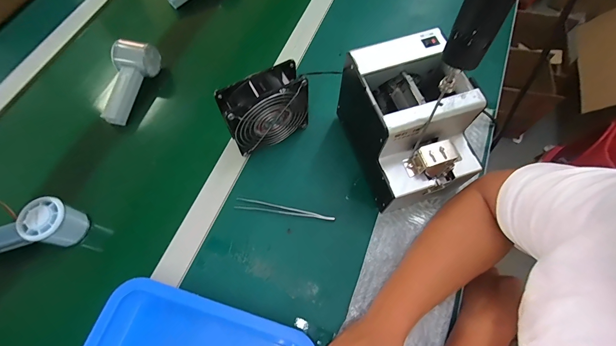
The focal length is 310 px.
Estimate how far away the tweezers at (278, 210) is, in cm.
44.5
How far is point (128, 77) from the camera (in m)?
0.504
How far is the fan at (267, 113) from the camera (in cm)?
44.8
